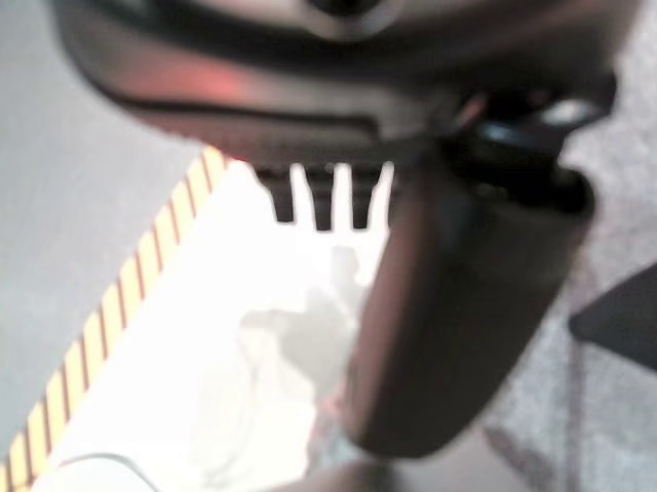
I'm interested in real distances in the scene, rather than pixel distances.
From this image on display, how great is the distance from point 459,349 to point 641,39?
2.646 ft

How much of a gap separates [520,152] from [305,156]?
0.041 m

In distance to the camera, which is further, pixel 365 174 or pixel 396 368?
pixel 365 174

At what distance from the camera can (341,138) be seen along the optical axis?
0.190 ft

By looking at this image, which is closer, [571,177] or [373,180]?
[571,177]

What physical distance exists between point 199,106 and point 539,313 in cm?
7.3

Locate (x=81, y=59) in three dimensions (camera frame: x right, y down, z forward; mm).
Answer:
(-35, -27, 41)

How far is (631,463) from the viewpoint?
45.9 cm

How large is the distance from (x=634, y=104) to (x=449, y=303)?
69.4 centimetres

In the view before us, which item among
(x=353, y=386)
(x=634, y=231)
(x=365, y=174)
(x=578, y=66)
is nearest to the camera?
(x=578, y=66)

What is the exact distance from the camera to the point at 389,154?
6.4 centimetres

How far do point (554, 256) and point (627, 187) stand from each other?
590mm

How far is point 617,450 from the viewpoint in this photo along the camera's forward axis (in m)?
0.461

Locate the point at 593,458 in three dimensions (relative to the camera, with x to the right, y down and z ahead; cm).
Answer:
(37.3, 29.7, 46.1)

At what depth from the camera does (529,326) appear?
0.217 feet

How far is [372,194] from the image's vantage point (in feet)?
0.490

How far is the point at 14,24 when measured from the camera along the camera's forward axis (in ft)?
2.488

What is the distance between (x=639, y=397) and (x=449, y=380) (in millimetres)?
601

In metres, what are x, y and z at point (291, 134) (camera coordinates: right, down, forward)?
(-0.010, -0.023, 0.057)

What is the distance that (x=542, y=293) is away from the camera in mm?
60

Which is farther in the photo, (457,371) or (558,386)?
(558,386)

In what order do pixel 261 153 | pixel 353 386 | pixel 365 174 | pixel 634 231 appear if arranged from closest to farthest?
pixel 261 153 < pixel 353 386 < pixel 365 174 < pixel 634 231

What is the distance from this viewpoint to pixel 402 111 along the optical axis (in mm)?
49
